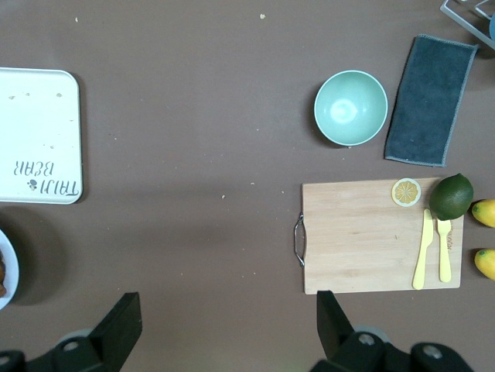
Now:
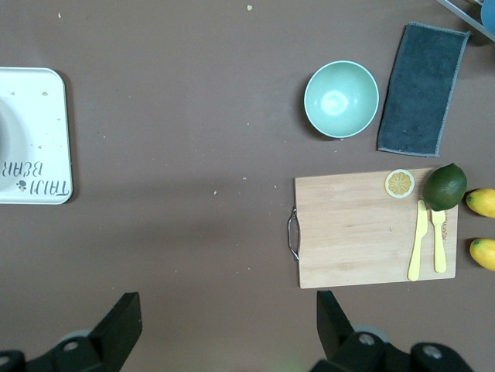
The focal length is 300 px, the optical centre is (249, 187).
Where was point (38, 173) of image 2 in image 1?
[49, 172]
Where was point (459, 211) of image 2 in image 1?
[464, 221]
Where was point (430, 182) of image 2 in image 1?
[436, 191]
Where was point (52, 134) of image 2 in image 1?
[64, 135]
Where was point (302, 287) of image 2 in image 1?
[306, 292]
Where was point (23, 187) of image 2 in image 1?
[34, 187]
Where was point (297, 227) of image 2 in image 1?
[303, 233]
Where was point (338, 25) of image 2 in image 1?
[348, 36]
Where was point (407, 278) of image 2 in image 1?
[411, 287]
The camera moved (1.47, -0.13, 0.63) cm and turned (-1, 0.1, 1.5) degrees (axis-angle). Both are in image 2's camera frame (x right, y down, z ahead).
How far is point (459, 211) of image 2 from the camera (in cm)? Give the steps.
Same point in image 1: (464, 221)
Lens distortion: small
Corrected for the turn = (464, 221) rotated by (1, -0.1, -1.5) degrees = (464, 210)
Parallax in x = 464 − 459 = 5 px, too small to triangulate
Depth by eye ≈ 61.0 cm
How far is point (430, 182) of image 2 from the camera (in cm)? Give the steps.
Same point in image 1: (436, 191)
Lens distortion: small
Corrected for the turn = (436, 191) rotated by (1, -0.1, -1.5) degrees = (435, 181)
Parallax in x = 435 − 430 = 5 px, too small to triangulate
Depth by eye ≈ 55.6 cm
